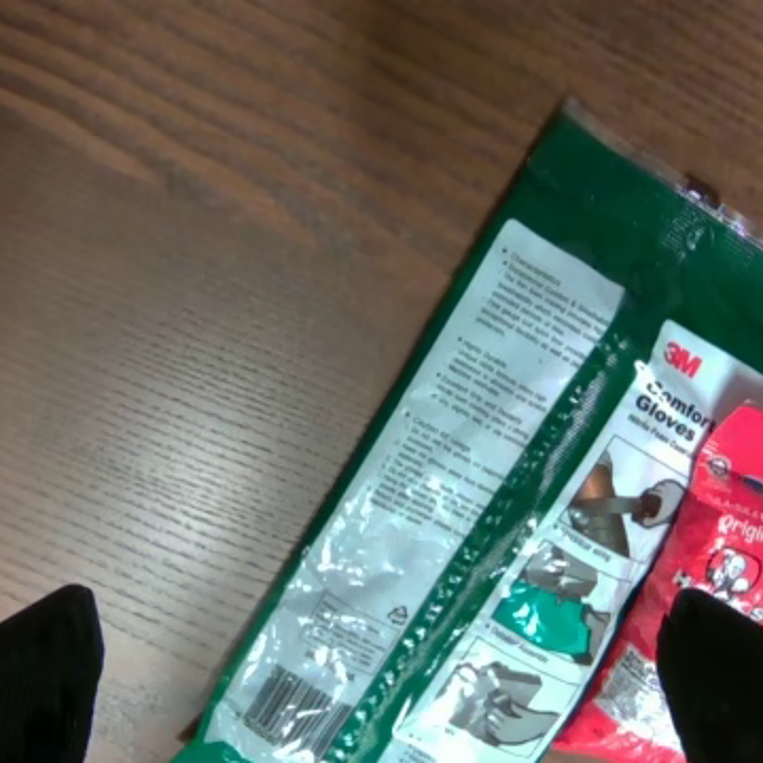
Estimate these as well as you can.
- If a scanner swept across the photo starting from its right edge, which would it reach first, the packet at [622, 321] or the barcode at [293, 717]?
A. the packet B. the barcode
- A
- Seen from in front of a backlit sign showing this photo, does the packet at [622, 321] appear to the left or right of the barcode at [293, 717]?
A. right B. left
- A
